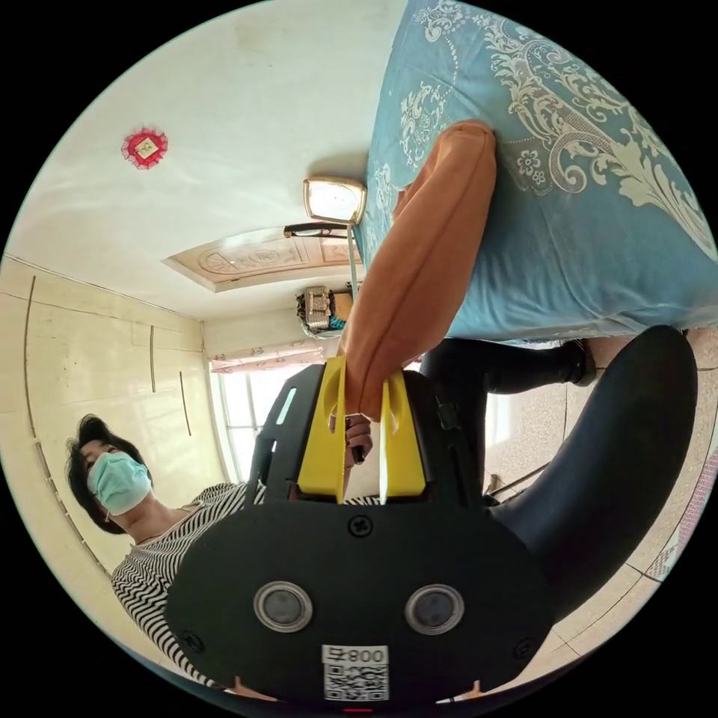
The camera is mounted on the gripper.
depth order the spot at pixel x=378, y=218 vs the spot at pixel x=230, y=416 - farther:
spot at pixel x=230, y=416
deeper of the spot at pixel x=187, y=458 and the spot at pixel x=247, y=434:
spot at pixel x=247, y=434
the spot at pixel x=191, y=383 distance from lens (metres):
3.3
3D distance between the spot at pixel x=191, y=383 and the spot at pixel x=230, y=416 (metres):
1.2
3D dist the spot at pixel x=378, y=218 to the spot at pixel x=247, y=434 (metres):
4.9
